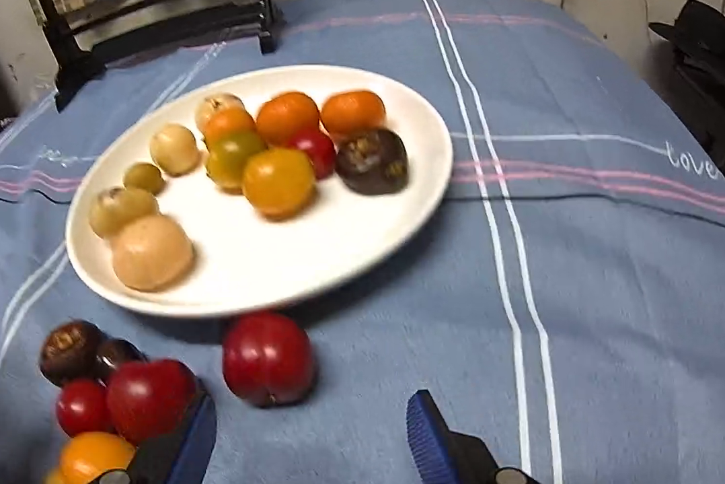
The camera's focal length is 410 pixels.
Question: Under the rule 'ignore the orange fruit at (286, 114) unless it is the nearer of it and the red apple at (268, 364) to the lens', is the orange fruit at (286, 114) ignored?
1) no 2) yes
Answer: 2

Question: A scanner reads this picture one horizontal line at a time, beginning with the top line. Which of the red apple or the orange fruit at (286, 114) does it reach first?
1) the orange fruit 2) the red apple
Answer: 1

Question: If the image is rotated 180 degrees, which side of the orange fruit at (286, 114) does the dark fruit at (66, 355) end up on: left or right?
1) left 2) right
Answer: 2

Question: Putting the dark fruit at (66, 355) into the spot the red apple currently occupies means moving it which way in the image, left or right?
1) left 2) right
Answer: 2

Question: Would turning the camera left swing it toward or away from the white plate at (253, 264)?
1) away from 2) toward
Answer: 2

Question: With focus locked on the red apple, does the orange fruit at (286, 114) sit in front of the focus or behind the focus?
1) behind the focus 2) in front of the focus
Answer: 1

